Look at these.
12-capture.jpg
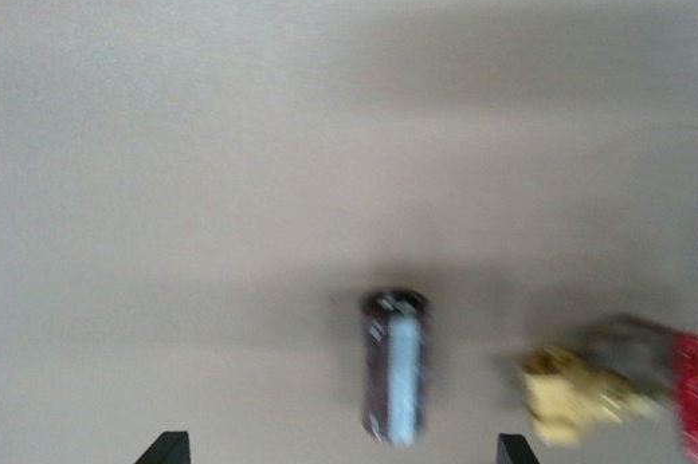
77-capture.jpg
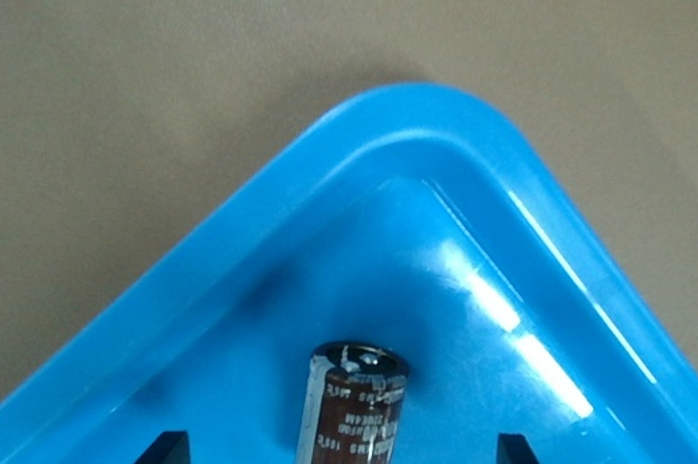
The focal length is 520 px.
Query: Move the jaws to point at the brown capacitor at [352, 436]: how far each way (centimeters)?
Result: 0.4 centimetres to the right and 1.6 centimetres up
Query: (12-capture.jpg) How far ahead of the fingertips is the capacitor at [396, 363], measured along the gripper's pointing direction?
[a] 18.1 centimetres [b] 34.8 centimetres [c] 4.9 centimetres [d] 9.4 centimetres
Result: c
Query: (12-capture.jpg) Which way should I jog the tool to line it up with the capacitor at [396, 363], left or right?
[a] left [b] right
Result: b
